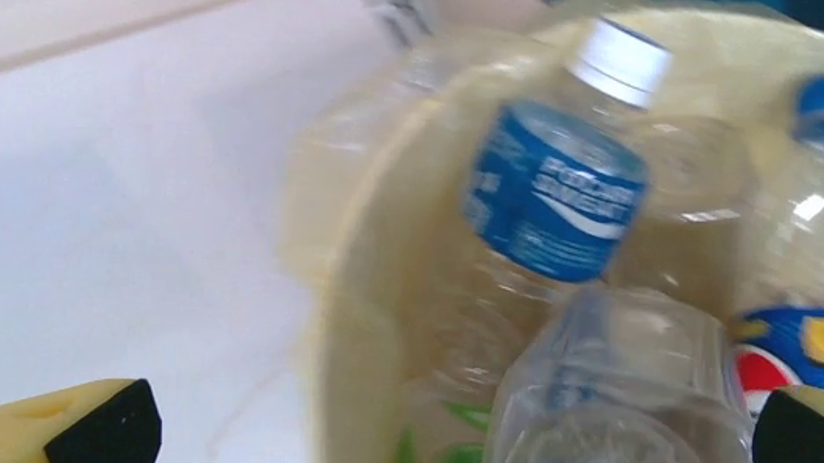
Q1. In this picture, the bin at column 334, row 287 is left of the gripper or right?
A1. Left.

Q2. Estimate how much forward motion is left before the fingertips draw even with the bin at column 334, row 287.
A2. 0.070 meters.

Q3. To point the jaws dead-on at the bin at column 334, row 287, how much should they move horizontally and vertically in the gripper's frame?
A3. 0.033 meters to the left / 0.027 meters down.

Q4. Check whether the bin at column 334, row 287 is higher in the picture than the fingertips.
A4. Yes.

